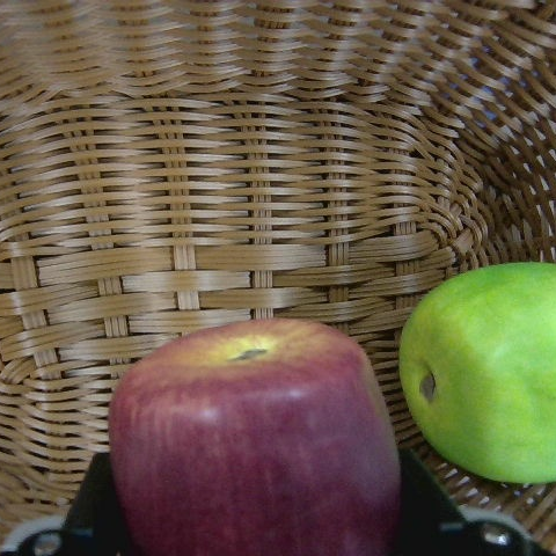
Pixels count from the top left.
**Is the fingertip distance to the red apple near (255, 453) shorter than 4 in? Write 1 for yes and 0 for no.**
1

